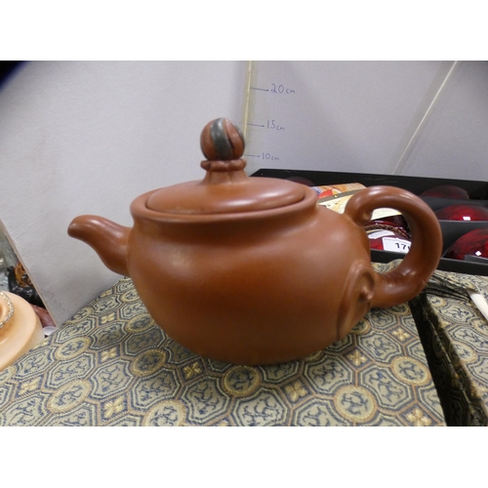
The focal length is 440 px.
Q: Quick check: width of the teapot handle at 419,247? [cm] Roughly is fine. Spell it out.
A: five centimetres
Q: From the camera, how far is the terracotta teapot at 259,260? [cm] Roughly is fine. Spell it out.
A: twenty-one centimetres
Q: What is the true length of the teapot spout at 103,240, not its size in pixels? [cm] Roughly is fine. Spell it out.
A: four centimetres
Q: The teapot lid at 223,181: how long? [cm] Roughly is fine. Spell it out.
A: eight centimetres
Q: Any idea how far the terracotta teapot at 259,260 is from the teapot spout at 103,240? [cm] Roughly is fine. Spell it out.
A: ten centimetres
